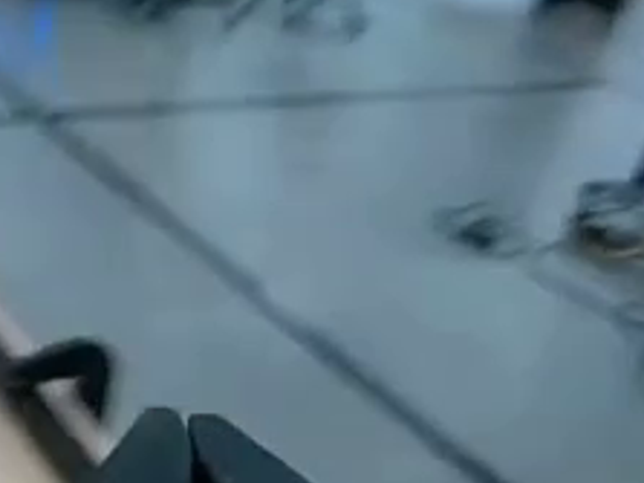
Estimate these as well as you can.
Along the camera's viewing axis, the surface at <570, 412> is 2.5 m out.
The range from the camera to the surface at <359, 284> is 2.8 m.
Seen from the camera, the surface at <137, 345> lies at a depth of 2.2 m.
Along the camera's viewing axis, the surface at <223, 1> is 5.4 m out.
